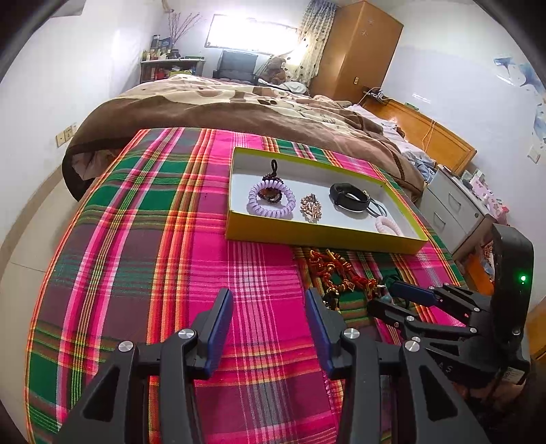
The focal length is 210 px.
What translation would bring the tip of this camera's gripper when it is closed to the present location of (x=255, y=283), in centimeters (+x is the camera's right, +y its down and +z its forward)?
(-1.3, 0.3, 4.3)

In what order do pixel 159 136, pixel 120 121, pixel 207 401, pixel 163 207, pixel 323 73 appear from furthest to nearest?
1. pixel 323 73
2. pixel 120 121
3. pixel 159 136
4. pixel 163 207
5. pixel 207 401

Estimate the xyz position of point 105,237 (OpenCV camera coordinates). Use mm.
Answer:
(-159, -1, 156)

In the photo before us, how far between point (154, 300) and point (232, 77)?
271.2 centimetres

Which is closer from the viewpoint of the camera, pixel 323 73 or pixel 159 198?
pixel 159 198

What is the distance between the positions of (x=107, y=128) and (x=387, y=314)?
84.8cm

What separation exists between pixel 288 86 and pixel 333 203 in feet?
8.507

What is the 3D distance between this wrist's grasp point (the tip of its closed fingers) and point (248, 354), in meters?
0.049

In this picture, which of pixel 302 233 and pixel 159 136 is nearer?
pixel 302 233

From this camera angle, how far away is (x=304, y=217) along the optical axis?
250 mm

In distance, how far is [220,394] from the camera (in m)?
0.106

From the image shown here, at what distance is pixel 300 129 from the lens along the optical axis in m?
0.752

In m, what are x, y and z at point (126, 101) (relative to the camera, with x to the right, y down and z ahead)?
(-0.538, -0.514, 0.517)

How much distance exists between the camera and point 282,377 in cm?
12.4

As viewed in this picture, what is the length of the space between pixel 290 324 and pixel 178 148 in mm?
313

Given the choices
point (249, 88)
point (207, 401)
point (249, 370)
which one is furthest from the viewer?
point (249, 88)

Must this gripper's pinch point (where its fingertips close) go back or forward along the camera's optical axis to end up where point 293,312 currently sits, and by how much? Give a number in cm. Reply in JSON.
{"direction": "forward", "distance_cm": 3.3}

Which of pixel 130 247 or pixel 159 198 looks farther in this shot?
pixel 159 198

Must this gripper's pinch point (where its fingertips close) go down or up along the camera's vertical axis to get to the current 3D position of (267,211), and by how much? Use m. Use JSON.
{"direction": "up", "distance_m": 0.064}

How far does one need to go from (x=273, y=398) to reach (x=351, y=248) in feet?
0.581

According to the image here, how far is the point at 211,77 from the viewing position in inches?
77.46

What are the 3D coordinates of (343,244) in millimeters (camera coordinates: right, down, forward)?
(80, 6, 221)

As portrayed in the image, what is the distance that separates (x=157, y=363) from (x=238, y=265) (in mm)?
123

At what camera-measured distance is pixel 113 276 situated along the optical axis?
0.137m

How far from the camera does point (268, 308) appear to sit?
0.160m

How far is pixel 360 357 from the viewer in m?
0.062

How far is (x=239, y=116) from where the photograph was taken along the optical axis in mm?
675
